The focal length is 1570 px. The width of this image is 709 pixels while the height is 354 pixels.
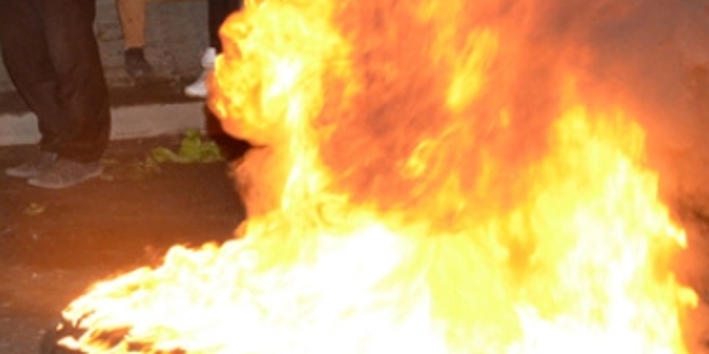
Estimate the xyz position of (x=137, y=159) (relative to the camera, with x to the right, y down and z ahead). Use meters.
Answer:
(-1.23, -0.10, 8.85)

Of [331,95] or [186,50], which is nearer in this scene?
[331,95]

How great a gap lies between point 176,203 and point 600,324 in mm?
4001

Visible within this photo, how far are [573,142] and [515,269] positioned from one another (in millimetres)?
353

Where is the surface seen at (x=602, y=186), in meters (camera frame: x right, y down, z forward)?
(0.64, 0.02, 4.06)

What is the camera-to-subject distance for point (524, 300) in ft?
13.0

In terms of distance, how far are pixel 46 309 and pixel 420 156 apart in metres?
2.52

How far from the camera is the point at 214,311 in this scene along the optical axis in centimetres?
403

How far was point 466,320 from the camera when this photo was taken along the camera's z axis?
380 cm

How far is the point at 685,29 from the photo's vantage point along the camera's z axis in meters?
4.18

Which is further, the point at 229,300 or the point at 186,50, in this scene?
the point at 186,50

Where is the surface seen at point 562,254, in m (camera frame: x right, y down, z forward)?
(0.54, 0.20, 4.06)

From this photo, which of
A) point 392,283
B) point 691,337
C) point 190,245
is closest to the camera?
point 392,283

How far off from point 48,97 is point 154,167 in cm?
72

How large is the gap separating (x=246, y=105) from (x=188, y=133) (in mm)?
4774

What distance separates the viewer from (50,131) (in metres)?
8.31

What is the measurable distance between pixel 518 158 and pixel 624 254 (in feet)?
1.46

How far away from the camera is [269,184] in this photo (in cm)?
468

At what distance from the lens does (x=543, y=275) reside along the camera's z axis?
13.2 ft

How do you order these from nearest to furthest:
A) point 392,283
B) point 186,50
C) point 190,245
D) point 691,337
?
point 392,283, point 691,337, point 190,245, point 186,50

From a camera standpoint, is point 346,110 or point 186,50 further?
point 186,50

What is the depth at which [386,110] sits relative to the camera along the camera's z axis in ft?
13.1

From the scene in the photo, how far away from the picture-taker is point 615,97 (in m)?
4.00
